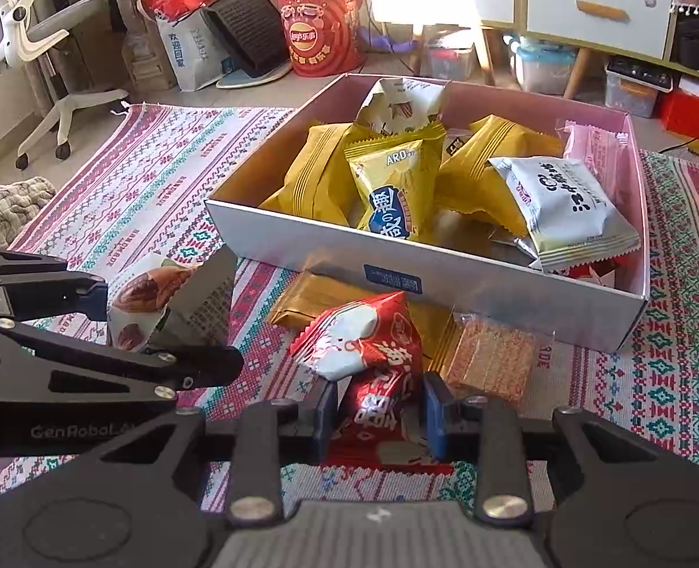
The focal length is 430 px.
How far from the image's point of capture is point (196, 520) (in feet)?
0.17

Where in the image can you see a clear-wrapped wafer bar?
(491, 359)

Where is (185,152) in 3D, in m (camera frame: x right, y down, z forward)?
(-0.164, -0.129, 0.390)

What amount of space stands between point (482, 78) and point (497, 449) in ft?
4.03

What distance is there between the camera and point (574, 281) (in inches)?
6.62

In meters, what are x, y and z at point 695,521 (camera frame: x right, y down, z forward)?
(0.050, 0.035, 0.040)

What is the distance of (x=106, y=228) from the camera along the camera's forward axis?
33.6 centimetres

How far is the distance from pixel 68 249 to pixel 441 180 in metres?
0.32

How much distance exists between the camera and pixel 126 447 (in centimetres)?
7.3

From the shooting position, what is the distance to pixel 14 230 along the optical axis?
0.39m

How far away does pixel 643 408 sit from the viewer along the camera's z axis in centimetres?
16.6

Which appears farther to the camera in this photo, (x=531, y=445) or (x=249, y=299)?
(x=249, y=299)

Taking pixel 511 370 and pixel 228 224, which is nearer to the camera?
pixel 511 370

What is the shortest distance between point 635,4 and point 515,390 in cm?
103.7

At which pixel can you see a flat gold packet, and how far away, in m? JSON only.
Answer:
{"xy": [312, 296], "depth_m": 0.233}

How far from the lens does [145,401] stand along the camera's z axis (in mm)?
111

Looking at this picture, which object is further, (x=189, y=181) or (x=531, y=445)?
(x=189, y=181)

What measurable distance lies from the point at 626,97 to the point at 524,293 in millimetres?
1076

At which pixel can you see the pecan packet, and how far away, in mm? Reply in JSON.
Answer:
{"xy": [151, 296], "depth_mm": 164}

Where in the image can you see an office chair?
(19,25)

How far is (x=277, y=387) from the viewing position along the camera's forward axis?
0.702 feet
